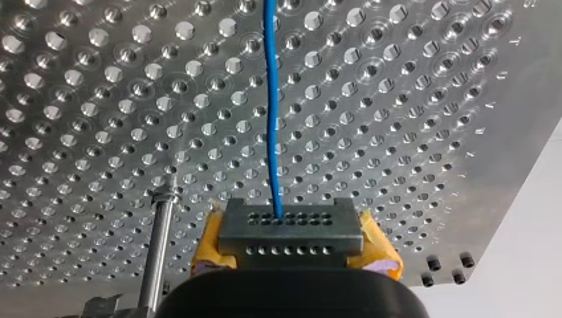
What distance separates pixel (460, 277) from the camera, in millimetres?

380 millimetres, roughly.

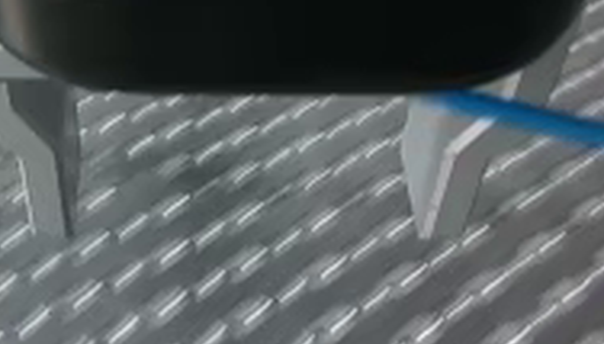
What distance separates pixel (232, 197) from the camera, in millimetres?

266 millimetres, roughly.

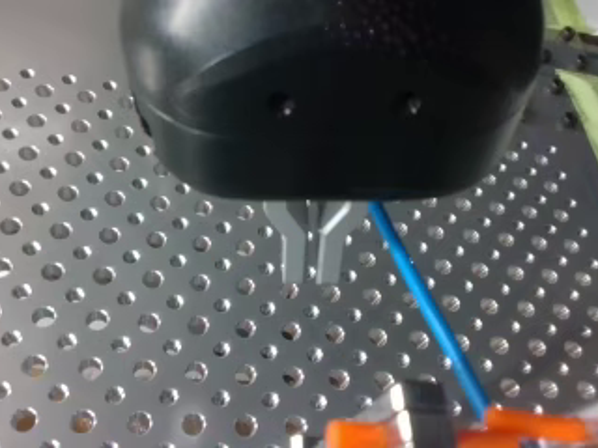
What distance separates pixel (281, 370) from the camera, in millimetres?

233 millimetres, roughly.

